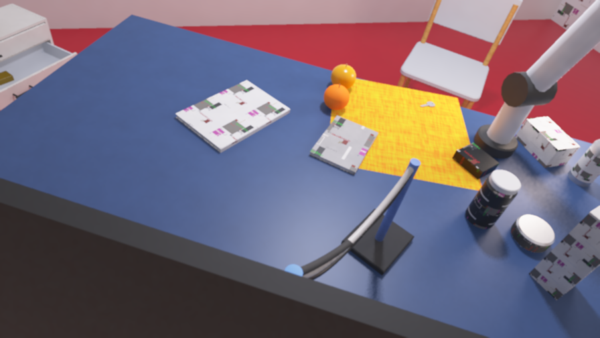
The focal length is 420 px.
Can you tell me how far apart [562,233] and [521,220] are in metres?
0.128

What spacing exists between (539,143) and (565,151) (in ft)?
0.213

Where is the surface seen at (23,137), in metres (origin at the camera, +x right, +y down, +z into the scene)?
(-0.618, -0.070, 0.948)

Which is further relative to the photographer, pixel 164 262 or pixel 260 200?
pixel 260 200

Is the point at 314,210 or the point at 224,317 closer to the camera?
the point at 224,317

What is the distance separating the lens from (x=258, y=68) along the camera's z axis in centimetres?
128.8

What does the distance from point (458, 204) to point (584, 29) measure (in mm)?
446

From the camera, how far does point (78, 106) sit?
1.046 meters

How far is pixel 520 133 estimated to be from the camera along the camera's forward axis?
1213mm

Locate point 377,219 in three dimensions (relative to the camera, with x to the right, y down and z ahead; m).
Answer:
(0.132, 0.086, 0.722)

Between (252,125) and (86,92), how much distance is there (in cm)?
43.6

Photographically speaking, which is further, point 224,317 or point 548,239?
point 548,239

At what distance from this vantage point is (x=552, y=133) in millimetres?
1155

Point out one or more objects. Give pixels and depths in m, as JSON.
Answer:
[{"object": "jar", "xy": [493, 199], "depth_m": 0.894}, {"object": "book", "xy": [344, 145], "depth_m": 1.078}, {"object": "box", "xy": [546, 141], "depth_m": 1.136}]

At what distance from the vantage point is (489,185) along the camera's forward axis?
896 mm

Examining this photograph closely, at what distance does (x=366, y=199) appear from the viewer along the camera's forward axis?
0.973 meters

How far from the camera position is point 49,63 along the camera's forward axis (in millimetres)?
2127

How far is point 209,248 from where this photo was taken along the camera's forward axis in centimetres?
31.7
